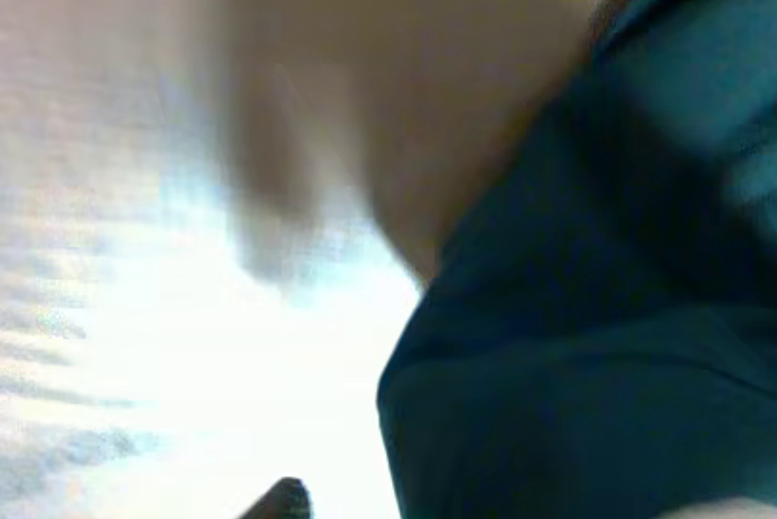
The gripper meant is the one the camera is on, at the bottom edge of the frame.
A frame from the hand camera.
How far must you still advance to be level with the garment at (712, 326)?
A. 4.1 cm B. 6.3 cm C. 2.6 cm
B
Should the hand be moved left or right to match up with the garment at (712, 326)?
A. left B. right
B
